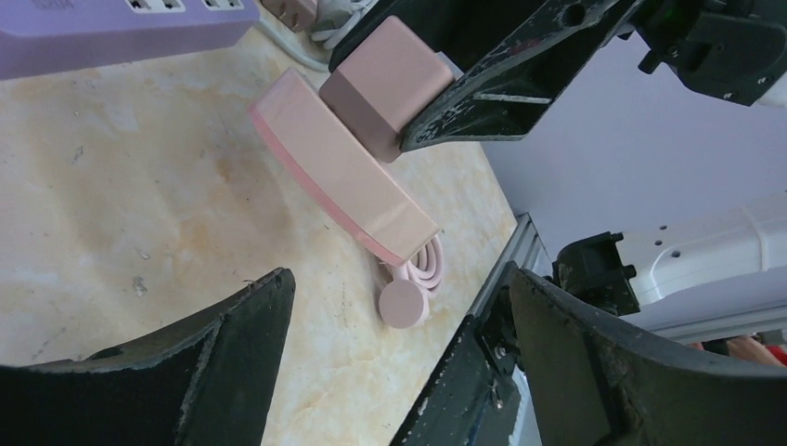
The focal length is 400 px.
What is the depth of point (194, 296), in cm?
19.7
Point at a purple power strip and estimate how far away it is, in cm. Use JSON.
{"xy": [61, 34], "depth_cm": 16.1}
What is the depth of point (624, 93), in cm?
64.2
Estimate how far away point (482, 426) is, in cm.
36.1
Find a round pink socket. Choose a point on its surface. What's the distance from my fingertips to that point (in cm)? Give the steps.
Where the fingertips would meet: at (399, 275), depth ≈ 14.9 cm
Round pink socket: at (403, 304), depth ≈ 31.2 cm
Ahead = object depth - fingertip depth = 31.2 - 14.9 = 16.3 cm
Right of the fingertips ≈ 0.3 cm
Down from the fingertips ≈ 4.4 cm
Total distance = √(ahead² + right² + down²) = √(16.3² + 0.3² + 4.4²) = 16.9 cm
